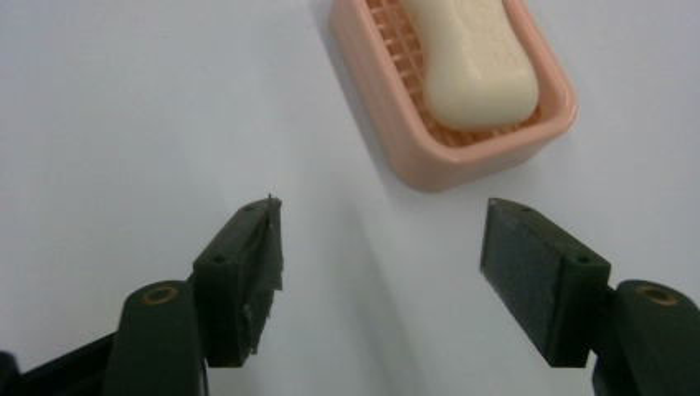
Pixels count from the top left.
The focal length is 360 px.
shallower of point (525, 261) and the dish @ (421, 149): Point (525, 261).
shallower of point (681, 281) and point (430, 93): Point (430, 93).
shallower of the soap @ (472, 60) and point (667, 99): The soap @ (472, 60).
